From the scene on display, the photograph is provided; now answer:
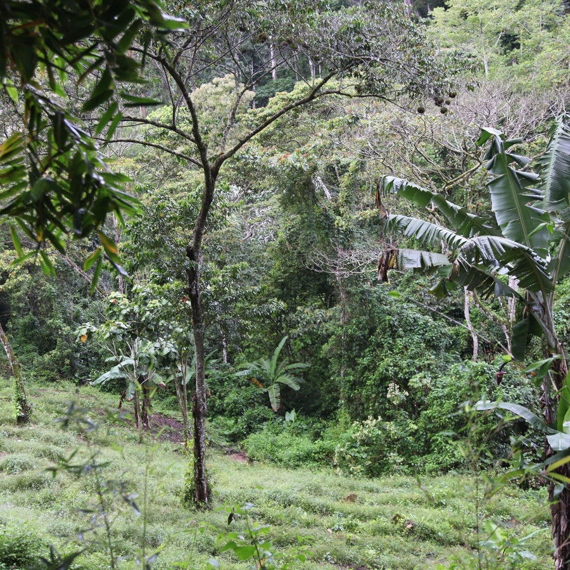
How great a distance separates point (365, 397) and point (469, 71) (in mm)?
6279

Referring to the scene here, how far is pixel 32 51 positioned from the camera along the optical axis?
76cm

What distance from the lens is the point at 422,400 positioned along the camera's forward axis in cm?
834

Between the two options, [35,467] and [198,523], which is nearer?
[198,523]

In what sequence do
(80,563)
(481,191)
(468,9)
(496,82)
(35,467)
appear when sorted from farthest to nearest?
(468,9) → (496,82) → (481,191) → (35,467) → (80,563)

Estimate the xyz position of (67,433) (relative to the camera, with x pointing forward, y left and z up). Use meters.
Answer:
(8.25, 4.07, -2.78)

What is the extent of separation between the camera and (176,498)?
18.2 ft

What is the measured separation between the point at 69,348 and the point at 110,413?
13.0 metres

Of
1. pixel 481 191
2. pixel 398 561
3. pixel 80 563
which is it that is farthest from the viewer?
pixel 481 191

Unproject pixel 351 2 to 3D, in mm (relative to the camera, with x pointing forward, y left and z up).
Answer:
(12883, -1950, 8235)

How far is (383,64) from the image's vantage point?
509 cm

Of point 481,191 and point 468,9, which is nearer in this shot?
point 481,191

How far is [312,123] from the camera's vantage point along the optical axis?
1063 cm

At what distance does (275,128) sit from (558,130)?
24.4 ft

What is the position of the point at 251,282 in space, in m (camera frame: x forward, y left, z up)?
(12.45, 0.94, 0.08)

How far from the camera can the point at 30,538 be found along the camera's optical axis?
3.31 meters

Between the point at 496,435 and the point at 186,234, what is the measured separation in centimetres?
598

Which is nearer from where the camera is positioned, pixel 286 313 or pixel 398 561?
pixel 398 561

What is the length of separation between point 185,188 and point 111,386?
19.8 ft

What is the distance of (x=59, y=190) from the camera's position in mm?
928

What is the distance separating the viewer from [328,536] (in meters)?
4.55

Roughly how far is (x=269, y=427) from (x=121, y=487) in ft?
30.5

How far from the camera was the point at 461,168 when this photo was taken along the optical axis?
926 centimetres
